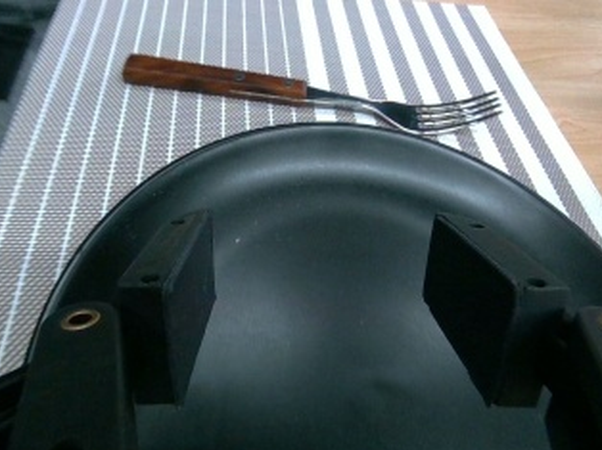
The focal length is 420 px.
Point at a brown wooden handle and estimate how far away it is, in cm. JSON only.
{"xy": [160, 71], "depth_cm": 22.1}
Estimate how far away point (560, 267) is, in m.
0.17
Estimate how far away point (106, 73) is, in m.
0.23
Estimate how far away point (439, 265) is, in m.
0.10
